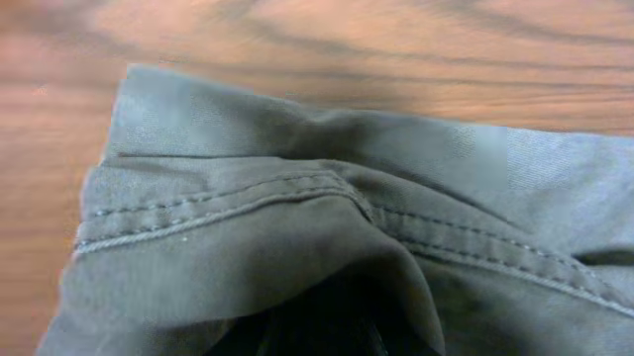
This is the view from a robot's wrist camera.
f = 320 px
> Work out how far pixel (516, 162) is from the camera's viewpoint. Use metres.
About 0.13 m from the camera.
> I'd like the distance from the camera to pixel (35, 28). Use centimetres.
Close to 16 cm.
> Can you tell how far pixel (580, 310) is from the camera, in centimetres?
11 cm, roughly.
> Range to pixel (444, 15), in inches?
Around 6 in.
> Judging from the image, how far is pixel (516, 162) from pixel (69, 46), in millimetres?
Approximately 207 mm.
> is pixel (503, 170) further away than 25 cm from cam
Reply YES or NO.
NO.
